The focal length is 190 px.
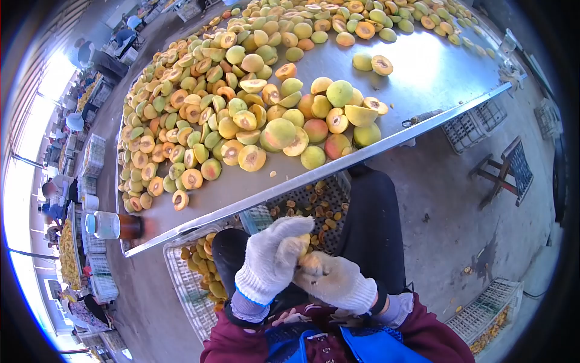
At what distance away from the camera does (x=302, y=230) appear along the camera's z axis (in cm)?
23.6

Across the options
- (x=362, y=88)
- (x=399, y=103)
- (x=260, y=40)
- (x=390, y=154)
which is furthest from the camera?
(x=390, y=154)

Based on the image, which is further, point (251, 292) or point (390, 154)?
point (390, 154)

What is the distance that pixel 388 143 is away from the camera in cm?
33.1

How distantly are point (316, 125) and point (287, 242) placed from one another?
28.7 cm

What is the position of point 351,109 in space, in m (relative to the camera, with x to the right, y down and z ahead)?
(0.132, -0.138, 0.331)

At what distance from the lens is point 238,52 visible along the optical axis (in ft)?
1.512

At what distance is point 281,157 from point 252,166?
7.3 centimetres

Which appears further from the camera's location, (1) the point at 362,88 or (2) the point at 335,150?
(1) the point at 362,88

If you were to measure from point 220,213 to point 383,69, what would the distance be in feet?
1.797

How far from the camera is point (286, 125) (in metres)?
0.381

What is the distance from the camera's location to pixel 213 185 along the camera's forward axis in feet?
1.599

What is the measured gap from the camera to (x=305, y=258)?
9.70 inches

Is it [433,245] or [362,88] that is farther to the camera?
[433,245]

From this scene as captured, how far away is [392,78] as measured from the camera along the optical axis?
0.401m

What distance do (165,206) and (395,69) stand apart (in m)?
0.854

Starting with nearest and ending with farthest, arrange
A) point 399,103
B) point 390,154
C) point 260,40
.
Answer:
point 399,103 < point 260,40 < point 390,154

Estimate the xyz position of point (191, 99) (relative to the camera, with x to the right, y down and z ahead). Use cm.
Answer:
(-29.0, -25.3, 49.1)

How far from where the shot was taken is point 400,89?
38.8 centimetres

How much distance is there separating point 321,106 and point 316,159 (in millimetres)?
122

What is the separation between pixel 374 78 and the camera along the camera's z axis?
416mm

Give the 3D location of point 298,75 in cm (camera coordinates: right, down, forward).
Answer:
(4.2, -30.8, 48.5)

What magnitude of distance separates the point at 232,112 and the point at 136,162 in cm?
43.6
